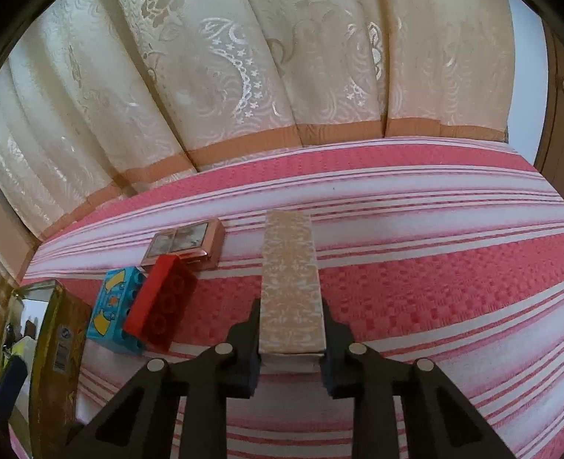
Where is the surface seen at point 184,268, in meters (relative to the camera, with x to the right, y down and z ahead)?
(-0.072, 0.028, 0.155)

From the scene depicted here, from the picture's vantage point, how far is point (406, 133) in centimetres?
25.8

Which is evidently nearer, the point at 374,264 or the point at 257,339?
the point at 257,339

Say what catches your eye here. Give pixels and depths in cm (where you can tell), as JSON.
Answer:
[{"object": "blue brick", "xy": [113, 313], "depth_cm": 12.1}, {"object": "open metal tin", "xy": [56, 361]}, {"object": "cream patterned box", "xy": [291, 283], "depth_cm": 9.6}, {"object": "red brick", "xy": [161, 306], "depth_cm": 12.8}, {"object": "curtain", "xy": [248, 84], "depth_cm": 22.4}, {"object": "copper-edged tin", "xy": [185, 243], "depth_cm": 17.5}]

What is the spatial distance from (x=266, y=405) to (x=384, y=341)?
0.244 feet

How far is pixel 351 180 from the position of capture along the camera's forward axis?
215mm

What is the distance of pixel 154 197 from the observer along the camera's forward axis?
0.29 meters

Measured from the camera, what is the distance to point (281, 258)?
10.6 centimetres

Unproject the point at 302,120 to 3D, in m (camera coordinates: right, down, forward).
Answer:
(0.026, -0.140, 0.268)

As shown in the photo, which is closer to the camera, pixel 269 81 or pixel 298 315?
pixel 298 315

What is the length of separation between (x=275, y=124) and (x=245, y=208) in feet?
0.41

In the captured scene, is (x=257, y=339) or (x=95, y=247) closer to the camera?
(x=257, y=339)

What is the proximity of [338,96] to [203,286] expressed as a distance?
255 mm

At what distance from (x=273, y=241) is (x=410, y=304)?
3.60 inches

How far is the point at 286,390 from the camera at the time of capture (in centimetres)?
9.9

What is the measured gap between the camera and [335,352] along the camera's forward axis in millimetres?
74

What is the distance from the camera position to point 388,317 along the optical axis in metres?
0.12

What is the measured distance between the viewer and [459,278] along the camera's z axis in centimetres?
11.7
